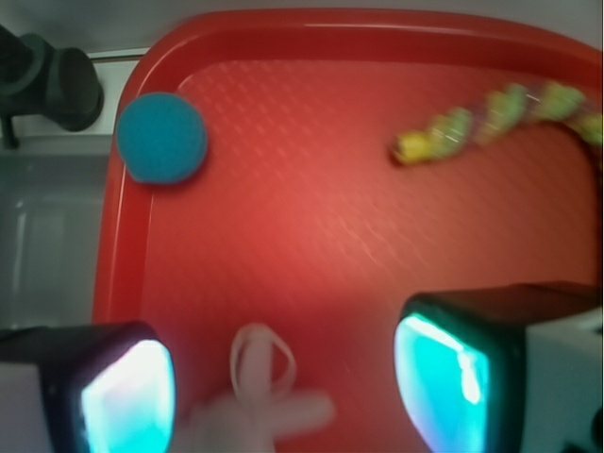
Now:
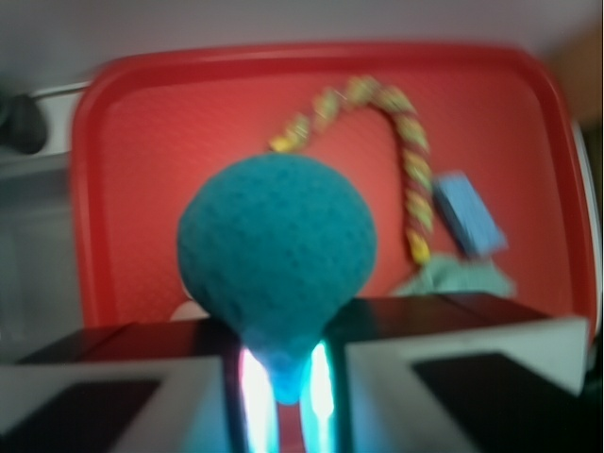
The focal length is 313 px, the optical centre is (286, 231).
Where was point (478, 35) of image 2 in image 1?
out of view
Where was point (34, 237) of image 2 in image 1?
[66, 235]
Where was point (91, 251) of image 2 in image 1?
[112, 279]
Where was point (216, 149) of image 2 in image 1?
[315, 159]
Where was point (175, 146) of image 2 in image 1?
[255, 147]
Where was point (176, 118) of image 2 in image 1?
[264, 106]
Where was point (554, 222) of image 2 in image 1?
out of view
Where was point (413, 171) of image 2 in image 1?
out of view
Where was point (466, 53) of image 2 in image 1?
out of view
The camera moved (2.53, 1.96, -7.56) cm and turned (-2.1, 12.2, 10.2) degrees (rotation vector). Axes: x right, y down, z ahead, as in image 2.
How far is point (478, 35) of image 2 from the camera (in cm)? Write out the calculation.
In image 1: out of view, so can't triangulate
Depth: about 23.9 cm
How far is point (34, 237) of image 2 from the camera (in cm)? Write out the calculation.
In image 1: (66, 235)
Lens distortion: too large to triangulate
Depth: about 23.3 cm
